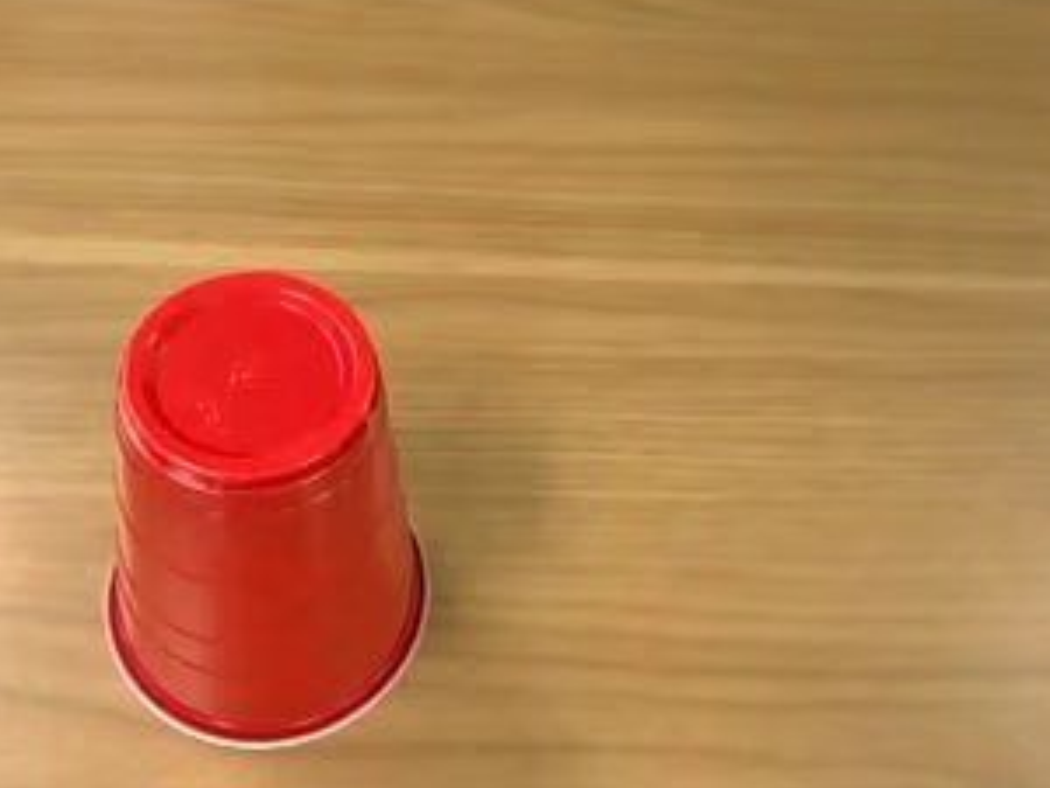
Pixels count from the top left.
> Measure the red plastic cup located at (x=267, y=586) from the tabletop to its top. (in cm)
I'd say 11.5cm.
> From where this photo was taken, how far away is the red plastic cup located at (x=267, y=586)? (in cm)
That's 33.5cm.
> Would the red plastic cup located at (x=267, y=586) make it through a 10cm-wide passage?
yes
